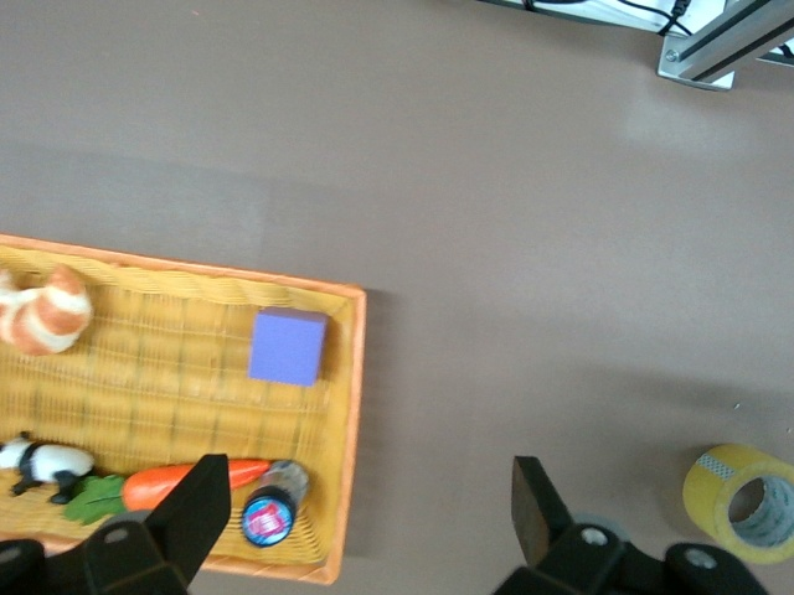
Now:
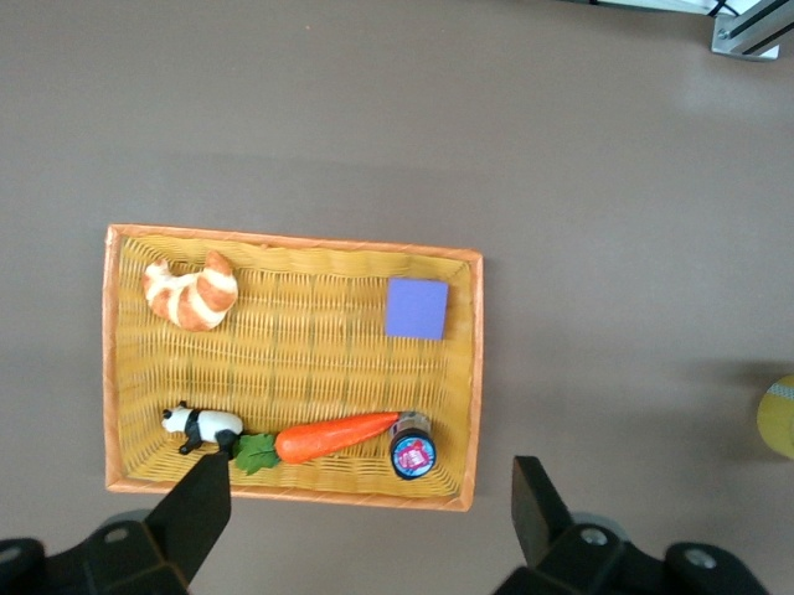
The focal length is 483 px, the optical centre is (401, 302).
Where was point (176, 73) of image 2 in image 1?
[37, 54]
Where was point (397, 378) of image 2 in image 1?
[274, 421]
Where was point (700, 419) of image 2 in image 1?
[618, 488]
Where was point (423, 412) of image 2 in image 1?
[301, 461]
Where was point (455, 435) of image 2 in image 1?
[329, 493]
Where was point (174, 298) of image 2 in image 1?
[9, 316]
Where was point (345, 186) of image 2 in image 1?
[228, 199]
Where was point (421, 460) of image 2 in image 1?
[274, 526]
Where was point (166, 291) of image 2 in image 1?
[2, 308]
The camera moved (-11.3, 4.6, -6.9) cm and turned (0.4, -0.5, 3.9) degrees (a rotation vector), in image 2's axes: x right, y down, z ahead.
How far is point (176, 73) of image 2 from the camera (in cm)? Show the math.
Match in image 1: (37, 54)
Lens distortion: small
Corrected for the turn = (37, 54) rotated by (-0.4, 0.5, -3.9) degrees = (29, 85)
Parallax in x = 29 - 176 = -147 px
Pixels from centre = 29 - 401 = -372 px
Depth = (focal length · move right - pixels from centre · move ahead) / parallax = (483 · (-11.3) - (-372) · (-6.9)) / (-147) = (-5457.9 - 2566.8) / (-147) = -8024.7 / (-147) = 54.6 cm
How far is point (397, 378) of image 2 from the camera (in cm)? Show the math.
Match in image 1: (274, 421)
Lens distortion: small
Corrected for the turn = (274, 421) rotated by (-0.4, 0.5, -3.9) degrees = (287, 433)
Parallax in x = 287 - 397 = -110 px
Pixels from centre = 287 - 401 = -114 px
Depth = (focal length · move right - pixels from centre · move ahead) / parallax = (483 · (-11.3) - (-114) · (-6.9)) / (-110) = (-5457.9 - 786.6) / (-110) = -6244.5 / (-110) = 56.8 cm
